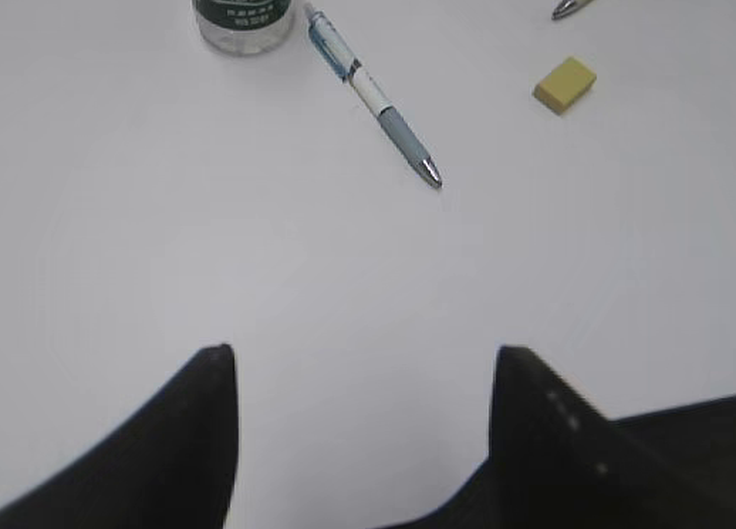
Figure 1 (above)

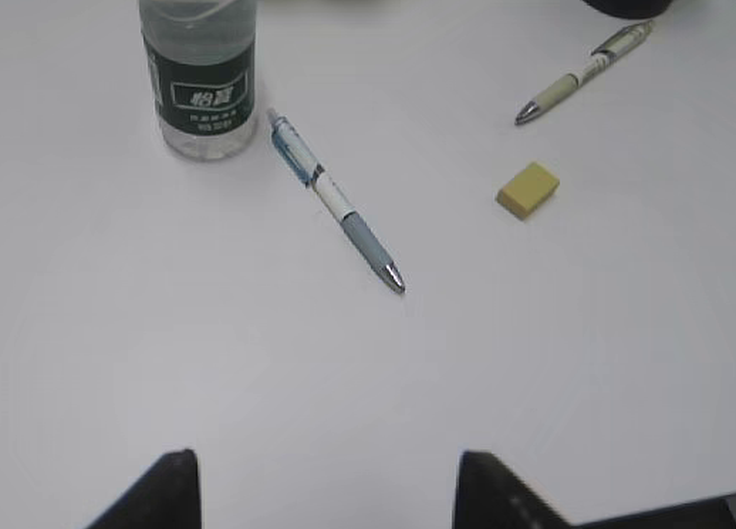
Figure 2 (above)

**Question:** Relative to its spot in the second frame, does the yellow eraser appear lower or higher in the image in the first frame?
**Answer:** Higher

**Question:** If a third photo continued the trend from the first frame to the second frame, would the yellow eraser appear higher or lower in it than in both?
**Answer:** Lower

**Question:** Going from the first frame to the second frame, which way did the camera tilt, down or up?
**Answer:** Up

